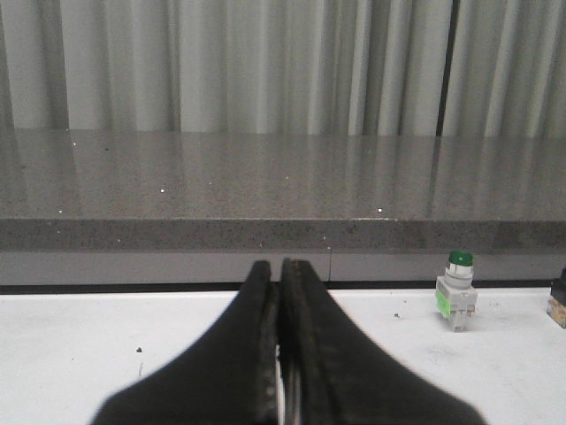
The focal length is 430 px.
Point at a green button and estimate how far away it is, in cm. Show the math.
Position in the image: (457, 302)
Endpoints: (456, 251), (456, 330)
Span in pixels = 330 − 251 = 79 px
Actual span ≈ 8.5 cm
Depth = focal length × actual span / span in pixels = 430 × 8.5 / 79 = 46.3 cm
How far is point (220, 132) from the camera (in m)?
1.12
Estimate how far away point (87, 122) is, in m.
1.07
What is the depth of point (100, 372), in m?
0.39
